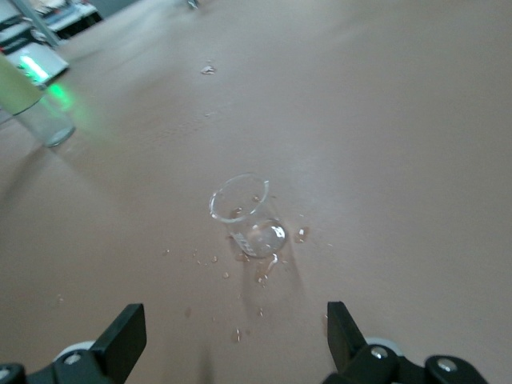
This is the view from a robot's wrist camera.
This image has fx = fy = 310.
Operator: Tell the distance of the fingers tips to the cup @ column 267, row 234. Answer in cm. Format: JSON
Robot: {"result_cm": 11.0}
